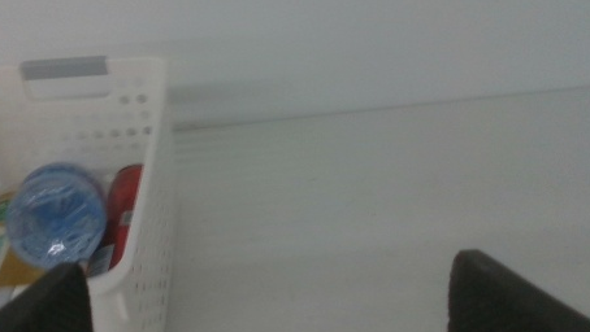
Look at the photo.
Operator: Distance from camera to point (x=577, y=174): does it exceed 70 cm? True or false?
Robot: false
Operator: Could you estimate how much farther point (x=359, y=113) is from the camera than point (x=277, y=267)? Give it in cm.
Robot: approximately 18.2 cm
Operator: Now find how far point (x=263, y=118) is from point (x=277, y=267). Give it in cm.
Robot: approximately 23.6 cm
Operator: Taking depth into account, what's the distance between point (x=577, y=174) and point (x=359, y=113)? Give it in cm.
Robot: approximately 22.2 cm
